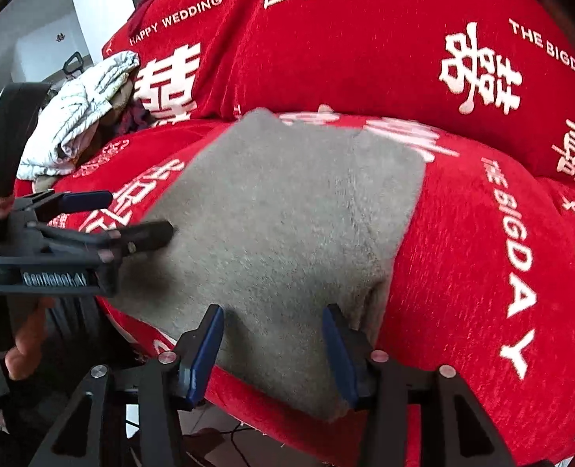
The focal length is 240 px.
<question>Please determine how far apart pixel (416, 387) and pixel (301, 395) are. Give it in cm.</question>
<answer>5.9</answer>
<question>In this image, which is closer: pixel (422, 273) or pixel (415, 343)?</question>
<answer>pixel (415, 343)</answer>
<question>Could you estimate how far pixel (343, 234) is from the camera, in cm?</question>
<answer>12.4</answer>
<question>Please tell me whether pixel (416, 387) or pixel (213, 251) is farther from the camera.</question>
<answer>pixel (213, 251)</answer>
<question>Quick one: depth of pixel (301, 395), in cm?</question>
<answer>9.9</answer>
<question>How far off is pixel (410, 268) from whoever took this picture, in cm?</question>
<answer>15.6</answer>
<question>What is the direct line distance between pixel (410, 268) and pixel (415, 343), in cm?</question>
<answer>5.4</answer>
